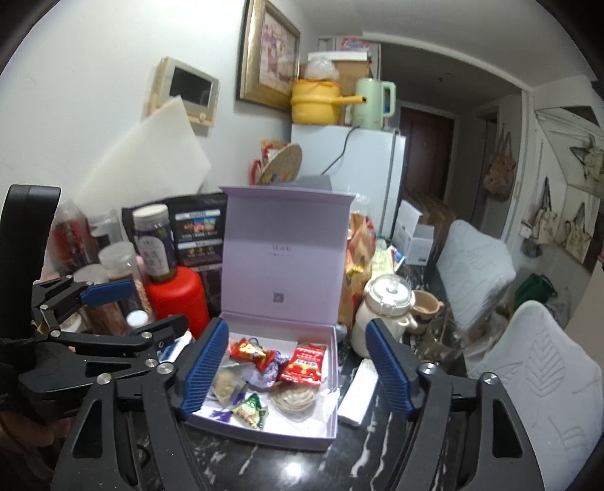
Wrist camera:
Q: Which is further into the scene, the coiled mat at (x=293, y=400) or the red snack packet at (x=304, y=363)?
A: the red snack packet
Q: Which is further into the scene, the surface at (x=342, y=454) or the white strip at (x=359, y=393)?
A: the white strip at (x=359, y=393)
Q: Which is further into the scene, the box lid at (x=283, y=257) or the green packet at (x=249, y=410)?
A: the box lid
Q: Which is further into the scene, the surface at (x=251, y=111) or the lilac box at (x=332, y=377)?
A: the surface at (x=251, y=111)
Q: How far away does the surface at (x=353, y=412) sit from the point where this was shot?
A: 29.4 centimetres
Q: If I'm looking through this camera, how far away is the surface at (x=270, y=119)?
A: 90.7 centimetres
